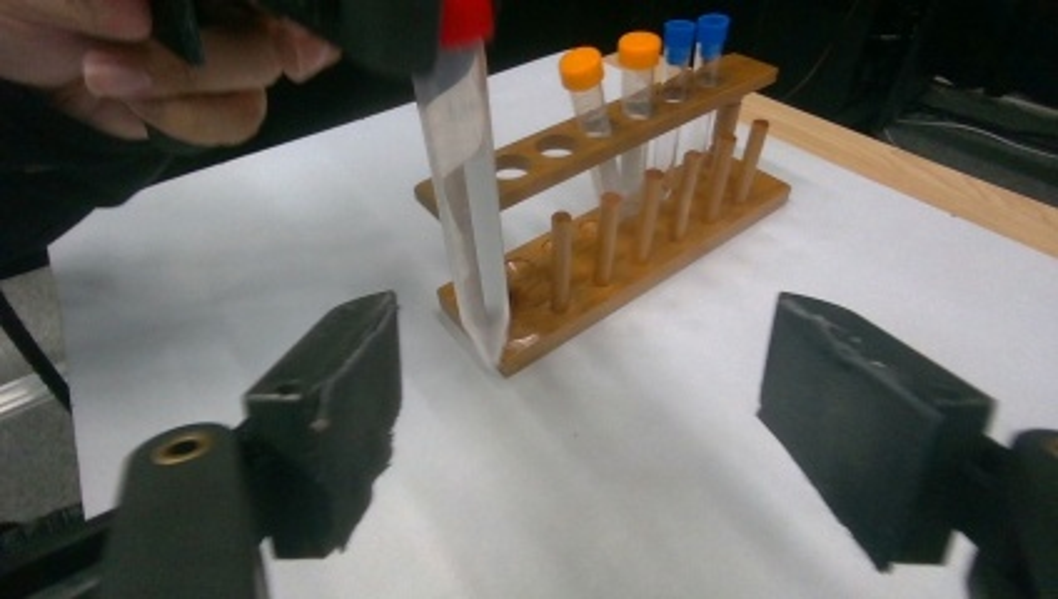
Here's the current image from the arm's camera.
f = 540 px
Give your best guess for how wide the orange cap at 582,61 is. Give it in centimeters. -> 2.0
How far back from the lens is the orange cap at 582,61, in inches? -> 10.0
